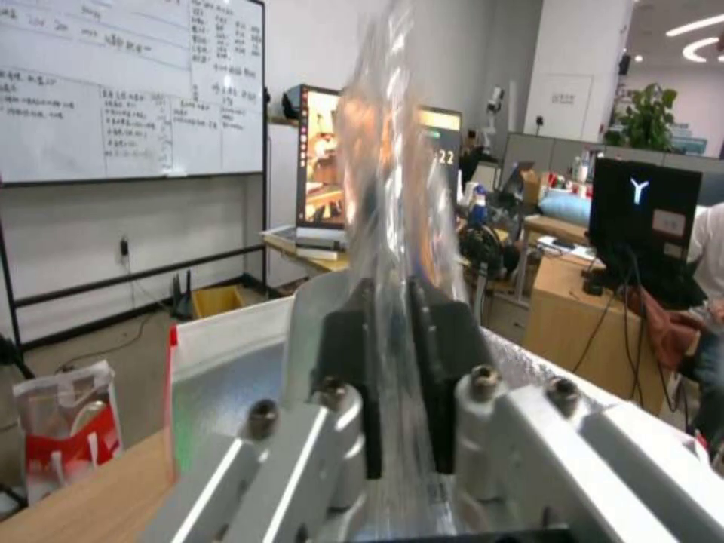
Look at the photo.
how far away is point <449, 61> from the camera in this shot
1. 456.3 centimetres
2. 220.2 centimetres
1. 456.3 centimetres
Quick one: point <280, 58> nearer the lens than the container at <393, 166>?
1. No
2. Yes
1. No
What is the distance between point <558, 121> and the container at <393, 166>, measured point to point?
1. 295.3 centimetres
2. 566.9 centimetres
2. 566.9 centimetres
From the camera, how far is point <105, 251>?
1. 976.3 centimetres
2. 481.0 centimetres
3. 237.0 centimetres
3. 237.0 centimetres
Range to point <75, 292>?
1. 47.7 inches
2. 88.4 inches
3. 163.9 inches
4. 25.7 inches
2. 88.4 inches
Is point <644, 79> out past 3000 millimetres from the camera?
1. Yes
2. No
1. Yes
